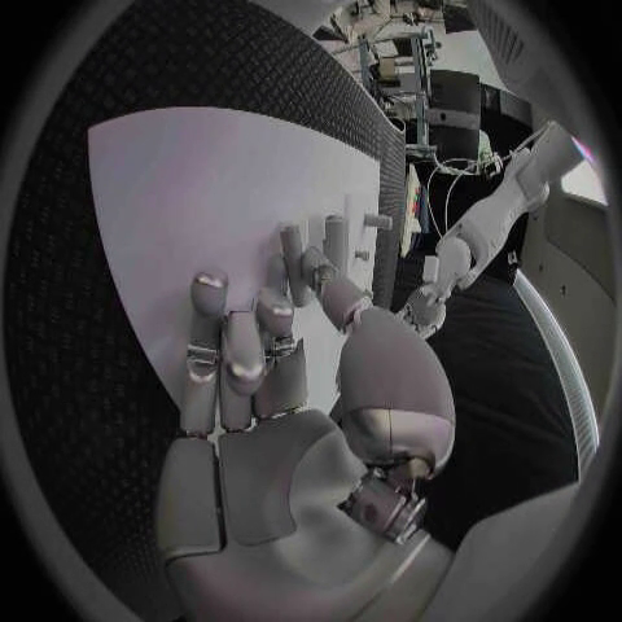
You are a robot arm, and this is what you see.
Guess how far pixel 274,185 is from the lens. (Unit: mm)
115
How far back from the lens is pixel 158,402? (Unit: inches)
3.3
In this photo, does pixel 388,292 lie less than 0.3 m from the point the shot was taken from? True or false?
False.
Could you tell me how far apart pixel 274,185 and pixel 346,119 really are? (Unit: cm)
15.1
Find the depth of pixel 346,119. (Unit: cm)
16.8
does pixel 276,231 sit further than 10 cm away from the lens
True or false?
True.
